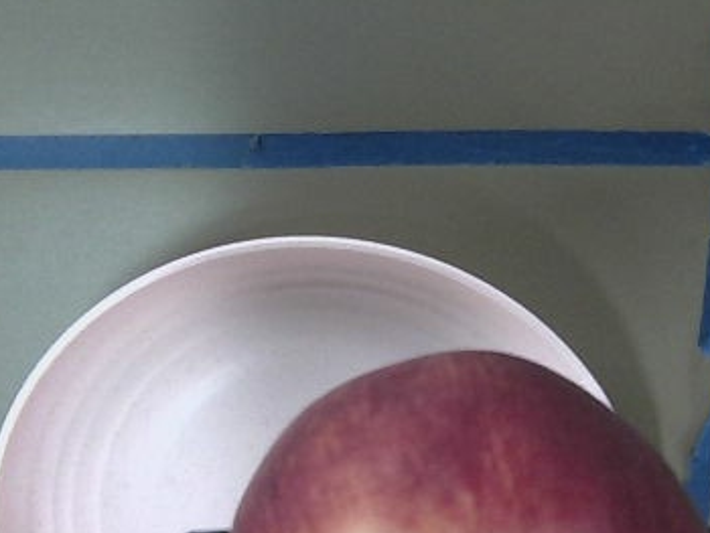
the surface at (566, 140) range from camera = 0.28 m
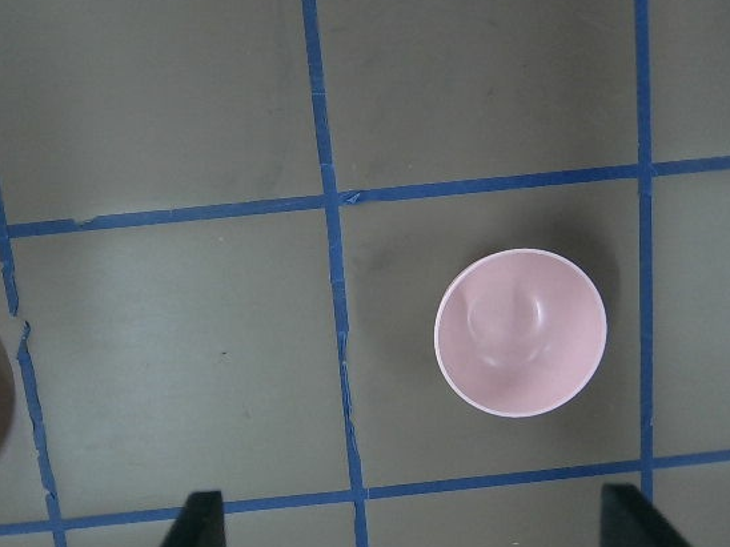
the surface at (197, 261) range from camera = 0.46 m
